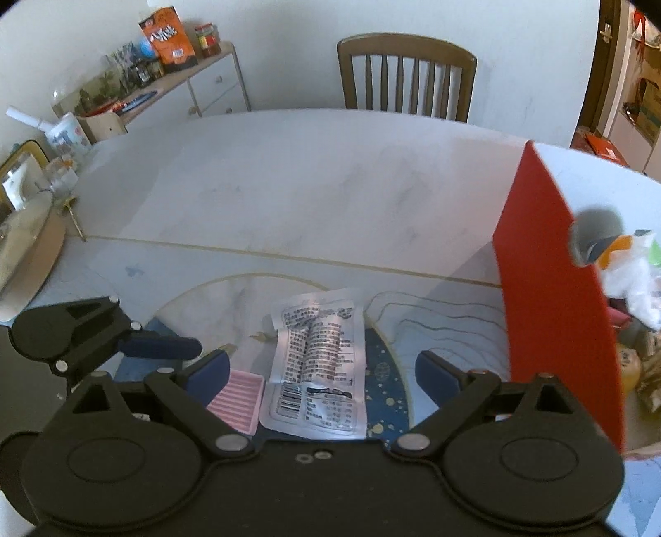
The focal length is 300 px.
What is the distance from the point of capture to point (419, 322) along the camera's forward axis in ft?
0.731

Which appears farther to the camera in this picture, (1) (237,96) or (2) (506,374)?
(1) (237,96)

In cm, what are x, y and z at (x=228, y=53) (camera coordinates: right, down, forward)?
(-35.1, -84.6, 86.7)

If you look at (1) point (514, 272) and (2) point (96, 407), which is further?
(1) point (514, 272)

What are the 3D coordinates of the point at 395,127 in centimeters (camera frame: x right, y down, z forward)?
(10.3, -22.0, 38.9)

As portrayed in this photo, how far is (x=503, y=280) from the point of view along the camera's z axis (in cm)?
22.7

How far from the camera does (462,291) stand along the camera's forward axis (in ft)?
0.763

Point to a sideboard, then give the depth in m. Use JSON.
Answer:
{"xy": [194, 87], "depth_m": 0.772}

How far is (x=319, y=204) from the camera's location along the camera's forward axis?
310 millimetres

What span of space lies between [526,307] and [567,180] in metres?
0.113

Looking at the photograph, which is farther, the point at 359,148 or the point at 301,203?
the point at 359,148

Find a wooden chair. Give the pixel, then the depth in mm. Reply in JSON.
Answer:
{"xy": [407, 47], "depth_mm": 740}

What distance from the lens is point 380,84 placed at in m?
0.904

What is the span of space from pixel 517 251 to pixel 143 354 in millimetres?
274

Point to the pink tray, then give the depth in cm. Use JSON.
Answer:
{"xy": [238, 399], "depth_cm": 20.0}

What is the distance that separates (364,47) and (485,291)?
3.123 feet

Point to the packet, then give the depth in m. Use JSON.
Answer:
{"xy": [318, 359], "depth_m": 0.196}

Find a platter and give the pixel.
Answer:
(25, 248)

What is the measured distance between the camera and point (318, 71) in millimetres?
930

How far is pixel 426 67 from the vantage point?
79.1cm

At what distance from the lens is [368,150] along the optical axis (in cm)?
35.8

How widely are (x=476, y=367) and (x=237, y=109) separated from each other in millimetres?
1202
